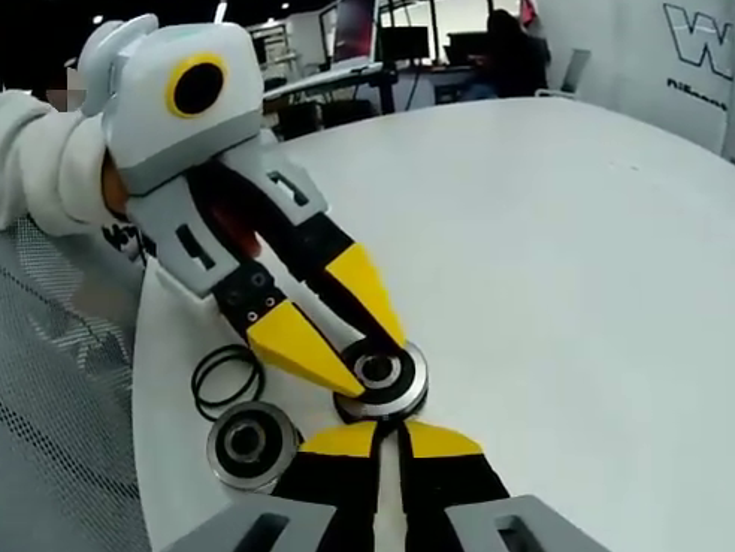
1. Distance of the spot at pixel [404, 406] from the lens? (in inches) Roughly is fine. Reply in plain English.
The scene depth at the spot at pixel [404, 406] is 5 inches.
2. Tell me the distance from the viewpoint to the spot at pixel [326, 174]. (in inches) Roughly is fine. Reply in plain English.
The z-distance from the camera to the spot at pixel [326, 174] is 14 inches.
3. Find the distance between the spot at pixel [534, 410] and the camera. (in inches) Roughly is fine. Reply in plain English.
In this image, the depth of the spot at pixel [534, 410] is roughly 5 inches.
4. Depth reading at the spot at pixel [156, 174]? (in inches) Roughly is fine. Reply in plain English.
The camera sees the spot at pixel [156, 174] at a depth of 4 inches.
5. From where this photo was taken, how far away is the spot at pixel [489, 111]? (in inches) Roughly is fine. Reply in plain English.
Judging by eye, the spot at pixel [489, 111] is 23 inches from the camera.
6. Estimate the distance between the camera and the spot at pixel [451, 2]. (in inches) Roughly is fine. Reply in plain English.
The depth of the spot at pixel [451, 2] is 98 inches.
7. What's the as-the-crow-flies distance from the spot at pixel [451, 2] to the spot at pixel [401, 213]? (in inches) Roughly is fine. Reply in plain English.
The vector from the spot at pixel [451, 2] to the spot at pixel [401, 213] has a length of 152 inches.
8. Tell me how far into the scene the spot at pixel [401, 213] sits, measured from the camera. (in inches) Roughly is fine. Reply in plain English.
Along the camera's viewing axis, the spot at pixel [401, 213] is 10 inches out.
